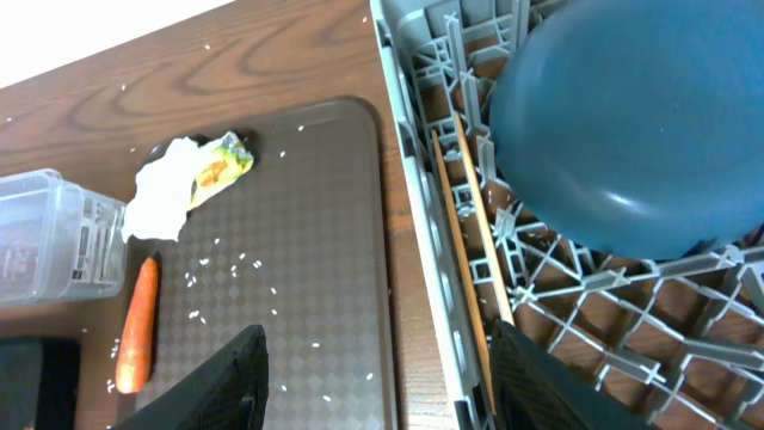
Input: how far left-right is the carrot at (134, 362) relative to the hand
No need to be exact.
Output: left 247mm
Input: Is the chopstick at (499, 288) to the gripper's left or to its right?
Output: right
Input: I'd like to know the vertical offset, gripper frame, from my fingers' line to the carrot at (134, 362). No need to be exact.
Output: down 226mm
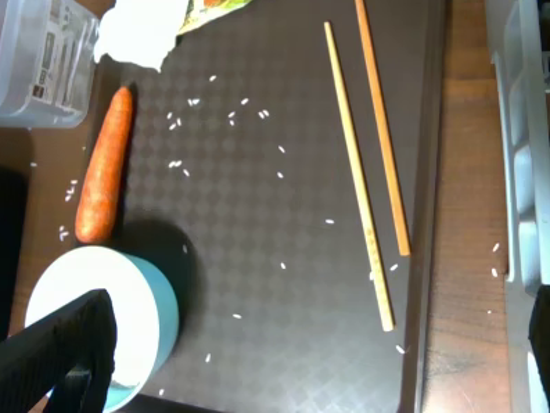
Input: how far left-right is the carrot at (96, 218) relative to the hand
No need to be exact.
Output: left 191mm
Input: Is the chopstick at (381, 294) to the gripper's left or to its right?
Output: right
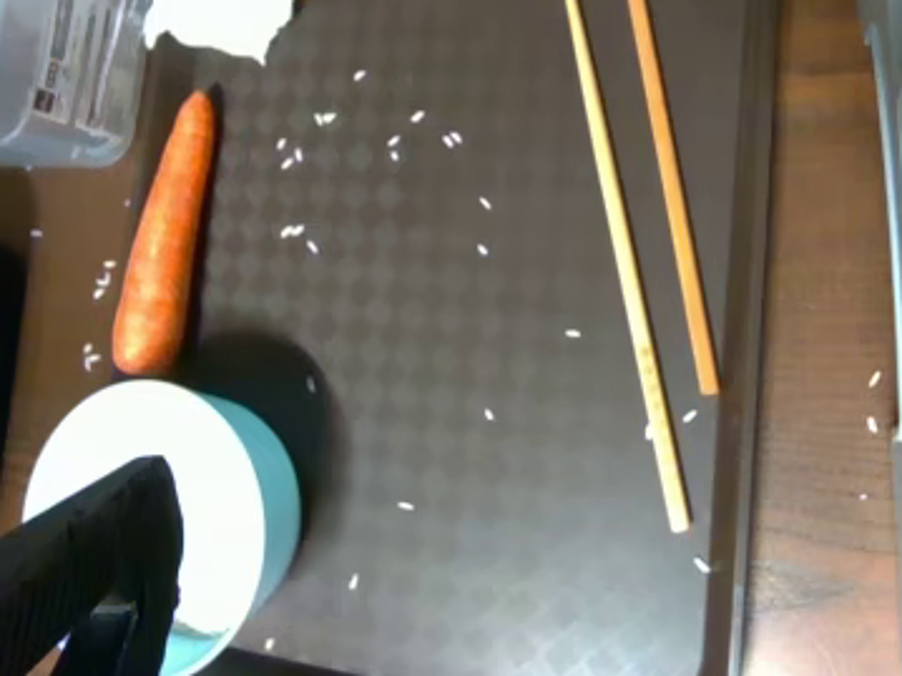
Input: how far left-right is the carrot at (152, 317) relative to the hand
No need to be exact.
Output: left 189mm
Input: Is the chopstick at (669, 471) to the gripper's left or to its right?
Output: right
